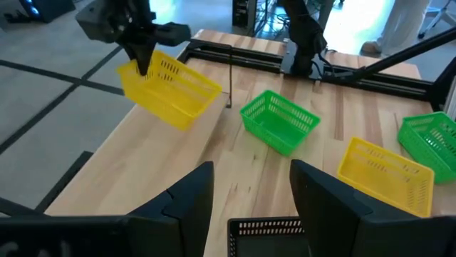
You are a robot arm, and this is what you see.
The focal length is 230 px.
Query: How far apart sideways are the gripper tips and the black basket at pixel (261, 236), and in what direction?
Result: right: 4.4 cm
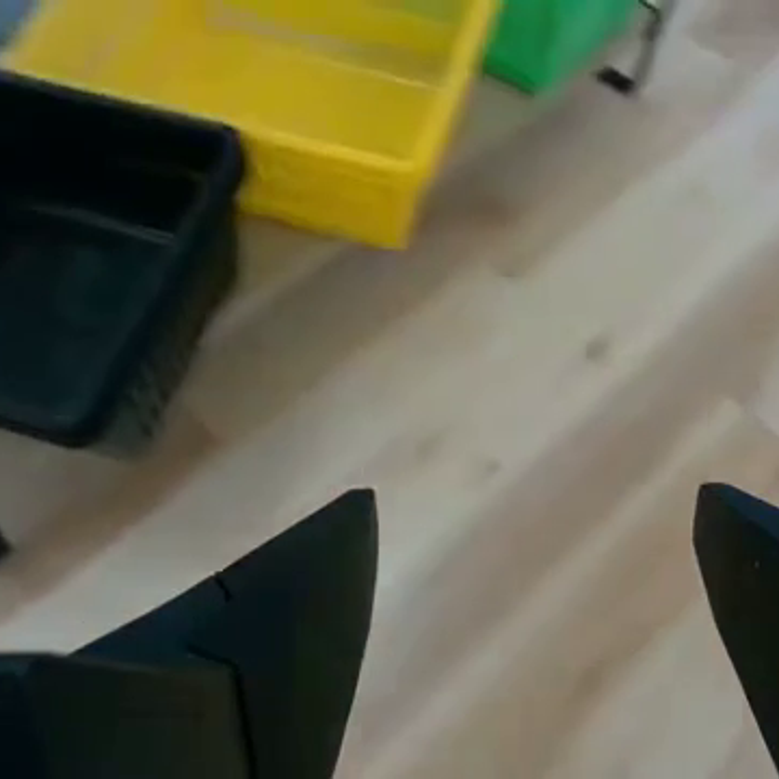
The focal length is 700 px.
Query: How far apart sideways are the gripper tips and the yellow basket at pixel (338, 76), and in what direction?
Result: left: 7.5 cm
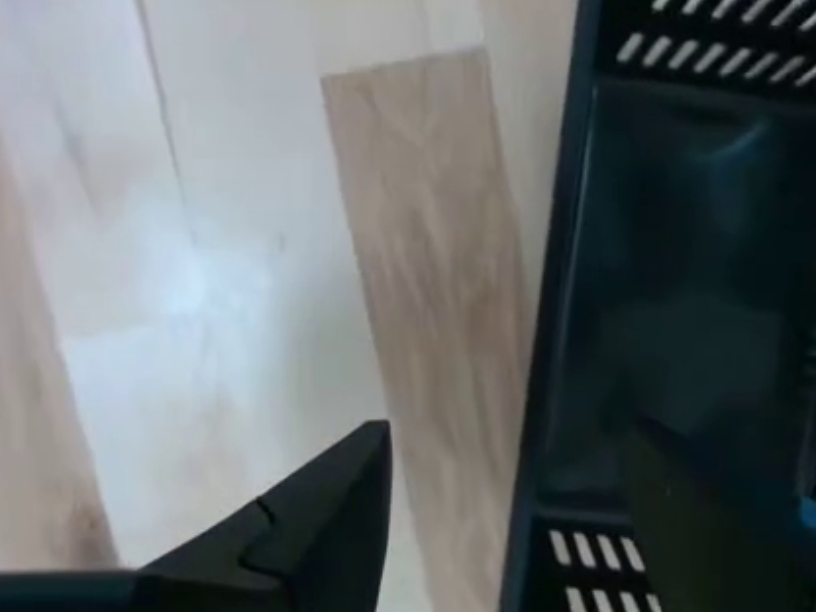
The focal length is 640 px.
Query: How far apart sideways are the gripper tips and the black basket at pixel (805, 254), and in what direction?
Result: right: 9.4 cm
